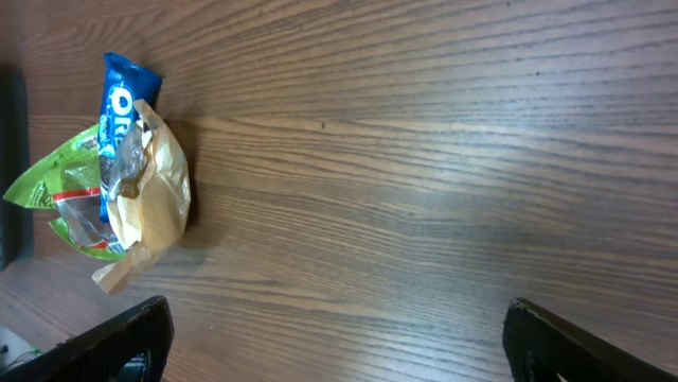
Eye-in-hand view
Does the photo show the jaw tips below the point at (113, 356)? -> No.
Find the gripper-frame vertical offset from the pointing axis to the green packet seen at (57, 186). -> Down 9.2 cm.
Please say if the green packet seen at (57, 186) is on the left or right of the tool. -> Left.
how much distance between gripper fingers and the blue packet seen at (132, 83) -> 39.9 cm.
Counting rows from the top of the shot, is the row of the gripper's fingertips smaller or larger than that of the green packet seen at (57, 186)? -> Larger.
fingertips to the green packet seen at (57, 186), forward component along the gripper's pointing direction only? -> 29.1 cm.
